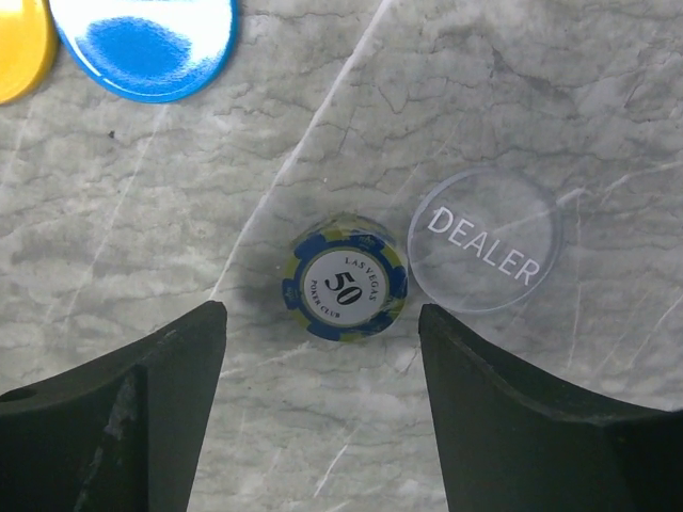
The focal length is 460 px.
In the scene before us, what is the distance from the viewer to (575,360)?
0.174 metres

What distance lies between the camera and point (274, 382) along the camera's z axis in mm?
176

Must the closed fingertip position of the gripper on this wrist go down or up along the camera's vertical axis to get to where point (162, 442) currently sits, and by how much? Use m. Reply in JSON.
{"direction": "down", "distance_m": 0.021}

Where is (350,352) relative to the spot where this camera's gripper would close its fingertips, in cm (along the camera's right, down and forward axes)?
(1.0, 1.8, 2.2)

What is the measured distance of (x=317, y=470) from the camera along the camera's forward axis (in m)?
0.192

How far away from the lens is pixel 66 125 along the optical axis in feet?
0.459

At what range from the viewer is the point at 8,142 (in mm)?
142

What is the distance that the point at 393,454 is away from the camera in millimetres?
190

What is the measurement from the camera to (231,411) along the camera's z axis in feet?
0.592

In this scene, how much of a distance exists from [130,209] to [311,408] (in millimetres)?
98

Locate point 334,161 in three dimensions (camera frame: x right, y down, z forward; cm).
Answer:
(-0.2, -3.0, 14.5)

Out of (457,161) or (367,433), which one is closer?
(457,161)

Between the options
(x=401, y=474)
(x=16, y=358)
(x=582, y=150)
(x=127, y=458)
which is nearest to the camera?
(x=127, y=458)

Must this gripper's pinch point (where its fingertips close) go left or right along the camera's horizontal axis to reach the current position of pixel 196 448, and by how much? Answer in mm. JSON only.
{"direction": "left", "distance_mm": 31}

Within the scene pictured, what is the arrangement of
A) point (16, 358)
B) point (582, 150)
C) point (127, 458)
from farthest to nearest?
point (16, 358)
point (582, 150)
point (127, 458)

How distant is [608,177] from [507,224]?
0.114 ft

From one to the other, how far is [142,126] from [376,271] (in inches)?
3.32

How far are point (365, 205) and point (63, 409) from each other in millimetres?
105

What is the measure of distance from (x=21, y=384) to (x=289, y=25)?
0.537 feet

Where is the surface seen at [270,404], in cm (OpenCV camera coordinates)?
(-2.8, 5.8, 17.9)

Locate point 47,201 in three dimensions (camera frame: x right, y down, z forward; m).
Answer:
(-0.096, -0.018, 0.148)

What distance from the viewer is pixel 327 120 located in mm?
141

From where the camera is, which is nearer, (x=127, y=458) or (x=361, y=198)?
(x=127, y=458)

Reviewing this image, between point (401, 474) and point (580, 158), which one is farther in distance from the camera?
point (401, 474)

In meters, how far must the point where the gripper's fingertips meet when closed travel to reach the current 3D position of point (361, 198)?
0.039

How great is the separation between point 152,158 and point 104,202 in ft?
0.074

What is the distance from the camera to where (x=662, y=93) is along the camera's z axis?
0.456 feet
